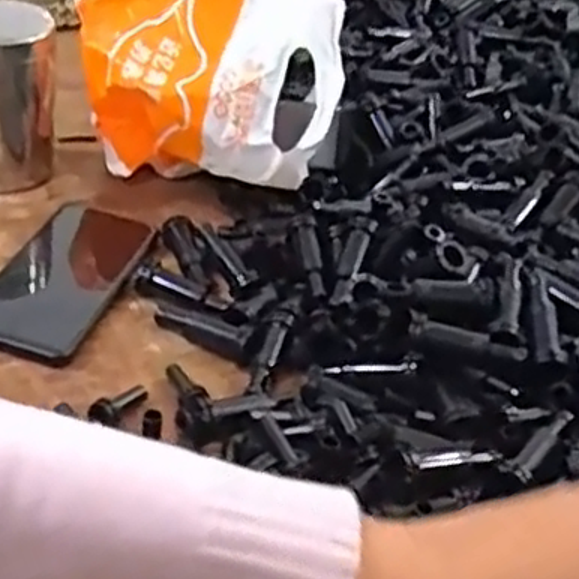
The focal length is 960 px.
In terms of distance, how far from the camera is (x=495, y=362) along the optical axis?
0.56m

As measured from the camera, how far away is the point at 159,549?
1.029 ft

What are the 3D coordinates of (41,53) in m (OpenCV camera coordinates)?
(-0.172, -0.164, 0.648)

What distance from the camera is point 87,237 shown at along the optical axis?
756 millimetres

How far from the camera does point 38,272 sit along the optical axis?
74.1 centimetres

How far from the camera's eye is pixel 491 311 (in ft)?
1.88

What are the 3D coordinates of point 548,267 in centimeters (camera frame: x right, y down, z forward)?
(15.9, -1.3, 61.1)

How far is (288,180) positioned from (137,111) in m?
0.12

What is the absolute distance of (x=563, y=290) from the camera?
597 millimetres

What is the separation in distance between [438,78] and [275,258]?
0.27 metres

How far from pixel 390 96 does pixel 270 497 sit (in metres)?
0.55

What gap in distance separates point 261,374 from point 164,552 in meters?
0.25

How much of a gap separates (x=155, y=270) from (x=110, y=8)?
195 millimetres

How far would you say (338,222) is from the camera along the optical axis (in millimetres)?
647

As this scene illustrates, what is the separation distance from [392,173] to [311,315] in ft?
0.55

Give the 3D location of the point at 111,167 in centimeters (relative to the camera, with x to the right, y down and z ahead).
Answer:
(-13.2, -9.0, 69.7)

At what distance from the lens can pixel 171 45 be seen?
2.189 feet

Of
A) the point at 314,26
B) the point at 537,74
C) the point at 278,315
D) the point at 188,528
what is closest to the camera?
the point at 188,528

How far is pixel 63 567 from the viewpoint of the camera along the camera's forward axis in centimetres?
31.7

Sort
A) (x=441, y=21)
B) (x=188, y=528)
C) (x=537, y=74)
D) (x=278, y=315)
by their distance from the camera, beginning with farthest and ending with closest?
1. (x=441, y=21)
2. (x=537, y=74)
3. (x=278, y=315)
4. (x=188, y=528)

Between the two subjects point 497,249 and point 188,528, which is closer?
point 188,528

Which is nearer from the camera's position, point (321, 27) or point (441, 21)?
point (321, 27)

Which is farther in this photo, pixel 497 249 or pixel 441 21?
pixel 441 21
